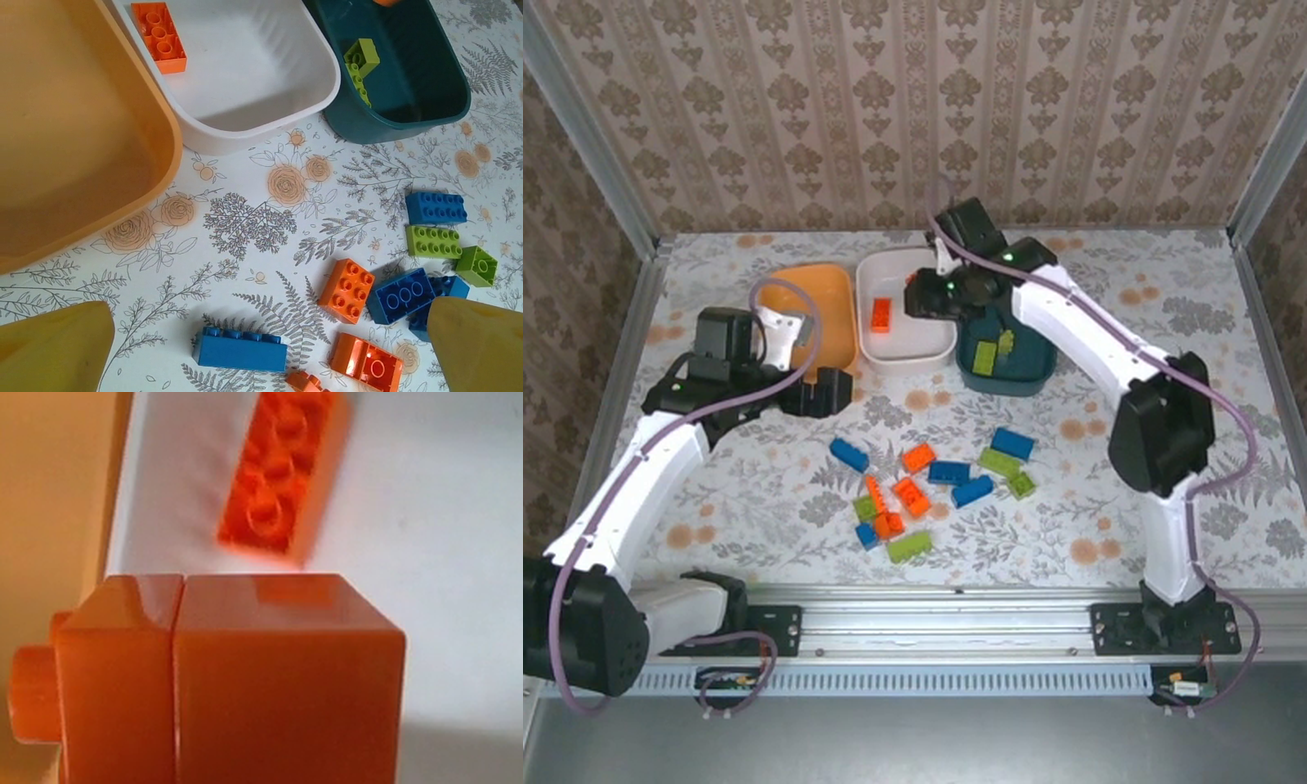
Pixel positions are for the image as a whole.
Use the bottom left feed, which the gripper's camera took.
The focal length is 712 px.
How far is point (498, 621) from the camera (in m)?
0.242
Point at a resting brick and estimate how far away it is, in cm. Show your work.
Location: (282, 468)
Opposite edges: (239, 454), (332, 482)
Size in pixels = sqrt((332 - 239)**2 + (482 - 454)**2) = 97 px
True size ~ 3.6 cm
Distance from the camera = focal length * true size / size in pixels = 712 * 3.6 / 97 = 26.4 cm
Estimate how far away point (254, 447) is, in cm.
26.4
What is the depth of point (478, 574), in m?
0.246
